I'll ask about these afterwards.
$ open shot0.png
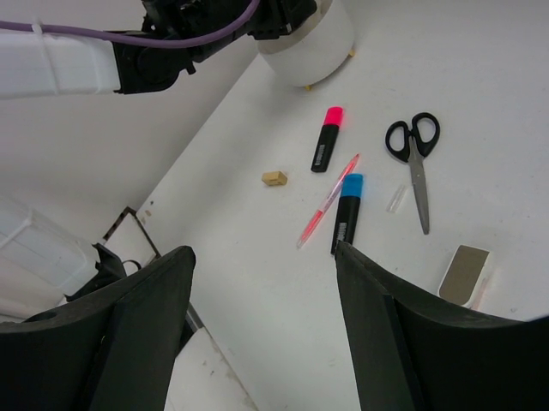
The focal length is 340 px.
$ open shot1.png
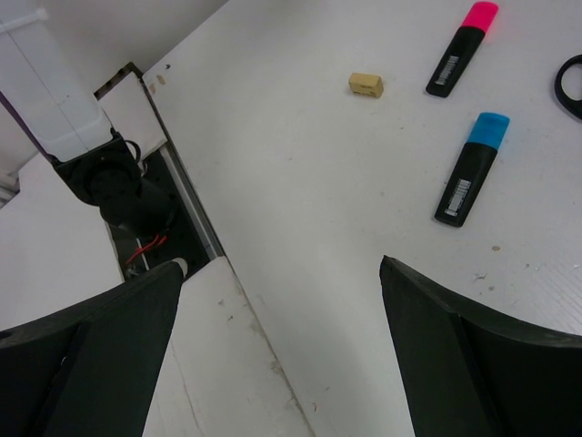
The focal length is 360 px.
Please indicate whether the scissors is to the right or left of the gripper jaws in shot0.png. Right.
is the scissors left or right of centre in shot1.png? Right.
